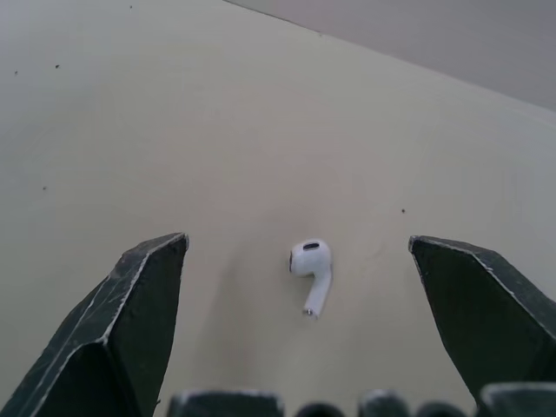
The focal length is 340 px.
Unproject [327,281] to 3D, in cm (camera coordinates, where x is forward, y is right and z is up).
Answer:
(12.7, 1.8, -2.7)

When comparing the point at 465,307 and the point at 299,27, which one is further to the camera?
the point at 299,27

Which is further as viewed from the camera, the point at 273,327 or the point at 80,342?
the point at 273,327

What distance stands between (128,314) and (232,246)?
0.069 m

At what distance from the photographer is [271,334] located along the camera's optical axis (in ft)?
0.376

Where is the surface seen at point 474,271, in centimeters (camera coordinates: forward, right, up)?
(7.4, 4.3, -1.4)

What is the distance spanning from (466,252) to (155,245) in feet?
0.240

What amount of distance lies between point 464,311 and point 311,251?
64 millimetres

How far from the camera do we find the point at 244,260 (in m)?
0.128

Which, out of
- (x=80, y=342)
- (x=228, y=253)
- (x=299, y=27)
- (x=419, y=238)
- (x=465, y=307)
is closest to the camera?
(x=80, y=342)

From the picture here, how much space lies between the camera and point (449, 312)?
8.3 cm

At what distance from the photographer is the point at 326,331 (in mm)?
116

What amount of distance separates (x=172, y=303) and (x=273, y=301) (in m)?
0.044

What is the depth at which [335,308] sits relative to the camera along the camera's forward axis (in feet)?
0.397

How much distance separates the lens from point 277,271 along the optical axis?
0.418ft

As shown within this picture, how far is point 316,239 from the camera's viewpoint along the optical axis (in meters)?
0.136

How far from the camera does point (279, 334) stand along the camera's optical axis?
4.52 inches

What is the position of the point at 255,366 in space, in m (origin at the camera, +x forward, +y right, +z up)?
(0.108, -0.008, -0.050)

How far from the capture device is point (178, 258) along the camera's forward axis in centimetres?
9.7

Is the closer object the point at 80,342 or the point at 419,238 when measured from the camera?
the point at 80,342

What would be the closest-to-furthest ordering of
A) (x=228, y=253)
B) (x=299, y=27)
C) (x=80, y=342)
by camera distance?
(x=80, y=342), (x=228, y=253), (x=299, y=27)
